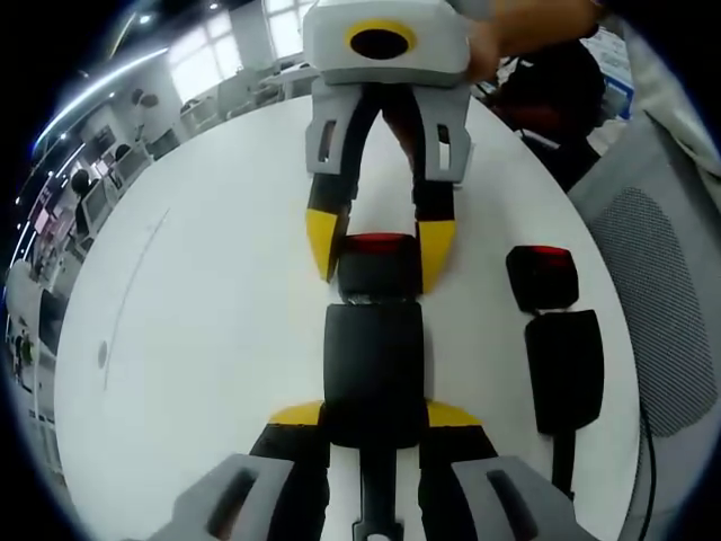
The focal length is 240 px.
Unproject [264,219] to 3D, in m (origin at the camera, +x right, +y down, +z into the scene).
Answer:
(-0.100, -0.063, 0.207)

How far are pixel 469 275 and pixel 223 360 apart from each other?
18.5cm

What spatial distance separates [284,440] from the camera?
7.0cm

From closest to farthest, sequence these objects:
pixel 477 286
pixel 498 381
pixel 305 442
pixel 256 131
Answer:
pixel 305 442 → pixel 498 381 → pixel 477 286 → pixel 256 131

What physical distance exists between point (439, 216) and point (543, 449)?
0.164 meters

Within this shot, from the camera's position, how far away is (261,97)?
1494 mm

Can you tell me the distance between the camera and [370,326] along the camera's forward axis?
110mm

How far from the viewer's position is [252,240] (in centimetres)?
19.4

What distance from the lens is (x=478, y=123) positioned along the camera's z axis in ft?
0.991

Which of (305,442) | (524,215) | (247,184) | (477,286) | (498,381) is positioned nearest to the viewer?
(305,442)

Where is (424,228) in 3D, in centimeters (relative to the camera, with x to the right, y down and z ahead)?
(3.1, -3.2, 13.0)

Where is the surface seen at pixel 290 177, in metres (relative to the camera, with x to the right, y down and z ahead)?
(-0.089, -0.121, 0.239)

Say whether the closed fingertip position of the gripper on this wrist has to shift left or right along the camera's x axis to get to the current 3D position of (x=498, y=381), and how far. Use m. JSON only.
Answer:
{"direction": "right", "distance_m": 0.075}

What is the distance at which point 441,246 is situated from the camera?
0.133 metres

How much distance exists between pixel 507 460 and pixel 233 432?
0.149 meters

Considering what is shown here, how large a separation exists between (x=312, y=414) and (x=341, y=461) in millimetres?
49

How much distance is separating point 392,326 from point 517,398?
9.6 cm

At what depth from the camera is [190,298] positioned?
16.8 centimetres

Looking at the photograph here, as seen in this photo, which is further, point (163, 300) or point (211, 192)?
point (211, 192)

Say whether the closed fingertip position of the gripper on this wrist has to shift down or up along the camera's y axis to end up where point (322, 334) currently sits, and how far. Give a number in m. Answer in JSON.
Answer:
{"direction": "up", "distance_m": 0.028}

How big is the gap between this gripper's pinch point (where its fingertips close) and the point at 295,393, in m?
0.050

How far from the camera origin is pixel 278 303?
0.526 feet

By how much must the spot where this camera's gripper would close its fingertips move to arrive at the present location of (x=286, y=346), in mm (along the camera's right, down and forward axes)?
(-57, -19, 29)

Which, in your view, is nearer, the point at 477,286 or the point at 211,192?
the point at 477,286

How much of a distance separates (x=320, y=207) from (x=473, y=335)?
12.3cm

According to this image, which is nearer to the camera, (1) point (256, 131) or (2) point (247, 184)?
(2) point (247, 184)

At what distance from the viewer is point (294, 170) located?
24.6 cm
